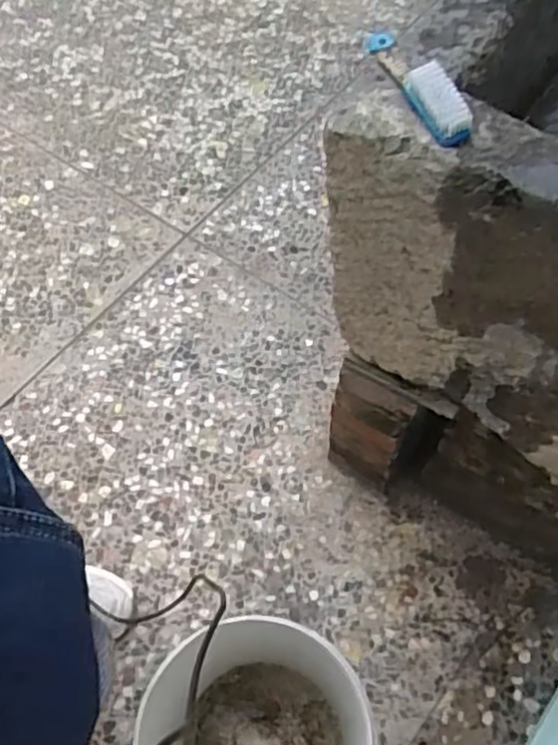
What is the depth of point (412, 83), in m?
0.59
